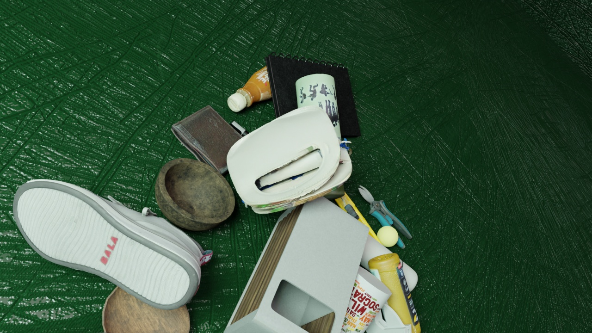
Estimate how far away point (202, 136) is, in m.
0.72
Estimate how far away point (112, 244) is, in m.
0.51
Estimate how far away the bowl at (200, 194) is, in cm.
64.0
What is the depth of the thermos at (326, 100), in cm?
79.6
